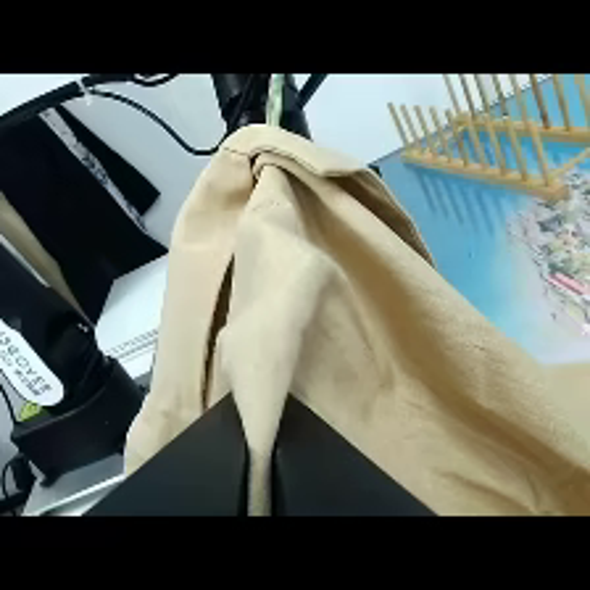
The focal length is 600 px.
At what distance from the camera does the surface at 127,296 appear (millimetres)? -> Its depth is about 1140 millimetres.
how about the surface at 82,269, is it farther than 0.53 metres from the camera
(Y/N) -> Y.
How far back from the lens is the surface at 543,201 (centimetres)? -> Depth: 70.3 centimetres.
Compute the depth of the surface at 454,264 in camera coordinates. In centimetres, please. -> Somewhere near 69.2 centimetres.
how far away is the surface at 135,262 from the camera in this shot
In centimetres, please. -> The surface at 135,262 sits about 127.2 centimetres away.
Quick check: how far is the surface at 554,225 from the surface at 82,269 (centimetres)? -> Just about 86.1 centimetres.
